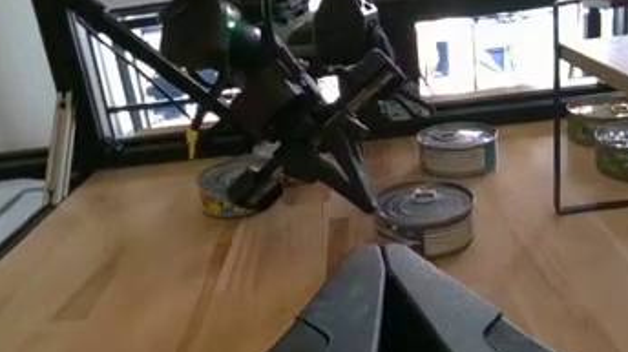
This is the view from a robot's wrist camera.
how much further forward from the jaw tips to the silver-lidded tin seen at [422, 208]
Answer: Roughly 356mm ahead of the tips.
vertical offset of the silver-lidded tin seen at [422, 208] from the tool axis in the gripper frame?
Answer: Shift 150mm down.
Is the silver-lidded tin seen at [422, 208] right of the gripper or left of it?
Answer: The silver-lidded tin seen at [422, 208]? right.
